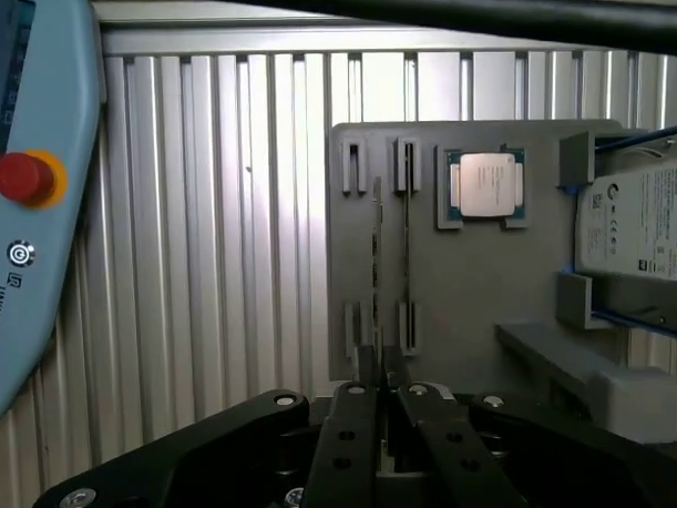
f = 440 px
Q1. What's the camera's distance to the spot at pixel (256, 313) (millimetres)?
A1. 321 millimetres

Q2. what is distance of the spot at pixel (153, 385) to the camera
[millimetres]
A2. 325 millimetres

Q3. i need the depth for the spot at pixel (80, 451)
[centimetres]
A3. 32.8 centimetres

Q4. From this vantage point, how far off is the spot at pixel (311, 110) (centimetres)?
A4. 31.1 centimetres

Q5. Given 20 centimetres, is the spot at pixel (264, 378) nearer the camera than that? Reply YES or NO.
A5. NO

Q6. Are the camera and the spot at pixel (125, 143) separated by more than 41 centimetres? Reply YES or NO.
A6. NO

